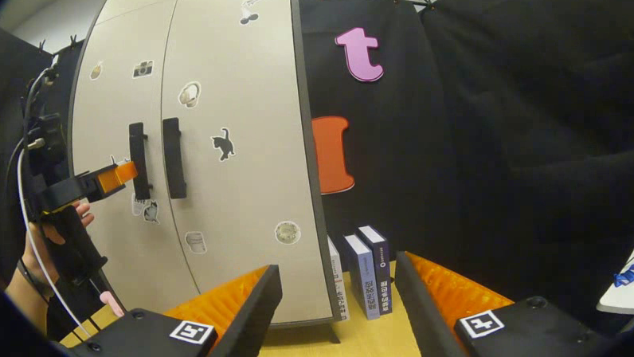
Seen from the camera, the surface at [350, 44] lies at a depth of 0.950 metres.
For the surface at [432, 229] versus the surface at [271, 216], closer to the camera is the surface at [271, 216].
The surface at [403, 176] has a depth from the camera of 1.032 metres.
